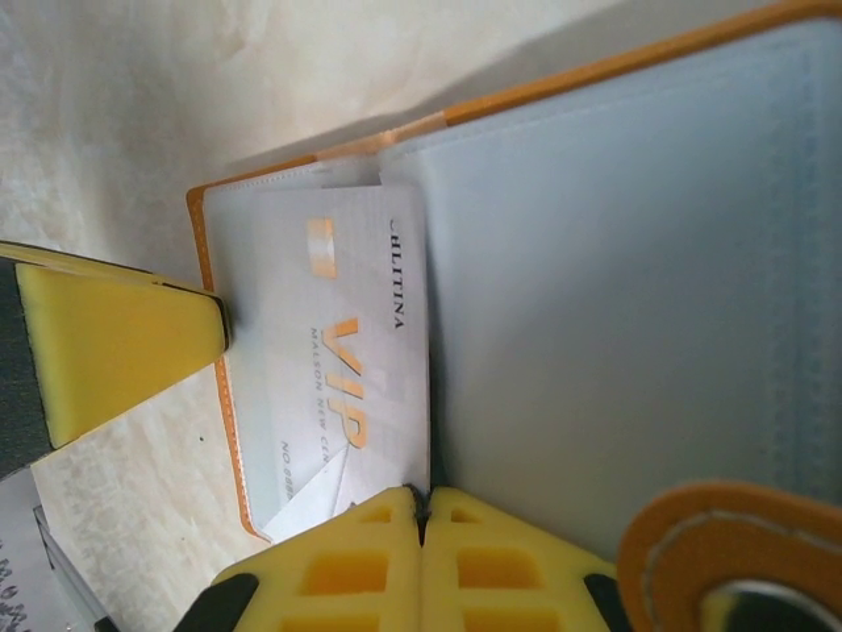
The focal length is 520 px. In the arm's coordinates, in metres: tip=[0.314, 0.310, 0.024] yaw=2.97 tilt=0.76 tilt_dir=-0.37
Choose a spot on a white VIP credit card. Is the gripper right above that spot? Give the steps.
White VIP credit card: at (325, 358)
Where the gripper would land: (453, 496)
Offset right in the image ≈ -0.033 m
Offset up in the image ≈ 0.021 m
Image right, in the arm's axes = (cos(yaw), sin(yaw)) = (cos(2.97), sin(2.97)) = (-0.985, 0.171)
Image up, in the arm's axes = (-sin(yaw), cos(yaw)) = (-0.171, -0.985)
Move = offset right · image right + offset up · image up = -0.033 · (-0.985, 0.171) + 0.021 · (-0.171, -0.985) = (0.029, -0.026) m
Target = tip + move = (0.314, 0.310) + (0.029, -0.026) = (0.343, 0.284) m
Length of the move = √(0.029² + (-0.026)²) = 0.039 m
Lined up (within 0.02 m)? 0.039 ≥ 0.02, so no
